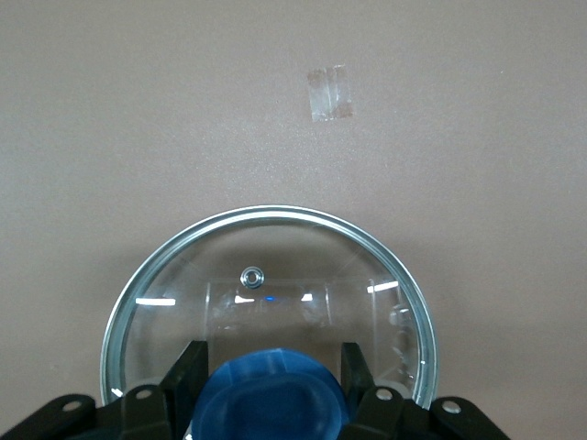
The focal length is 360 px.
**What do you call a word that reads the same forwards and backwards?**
A palindrome

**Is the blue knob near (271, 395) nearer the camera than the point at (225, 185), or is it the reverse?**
blue knob near (271, 395)

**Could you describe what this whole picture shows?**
A round, clear glass lid with a silvery rim sits against a plain grey-beige surface, with a smooth blue object in front of it between two black gripper fingers. A small strip of clear tape is stuck to the surface above the lid, and bright lights reflect in the glass.

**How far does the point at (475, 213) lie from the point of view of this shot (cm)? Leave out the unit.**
20.9

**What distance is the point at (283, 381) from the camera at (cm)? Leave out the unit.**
13.1

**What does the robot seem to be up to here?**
Handling a glass lid

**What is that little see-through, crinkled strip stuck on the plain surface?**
It looks like a piece of clear tape.

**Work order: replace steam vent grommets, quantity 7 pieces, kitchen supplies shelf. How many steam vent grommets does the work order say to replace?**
The work order says to replace 7 pieces.

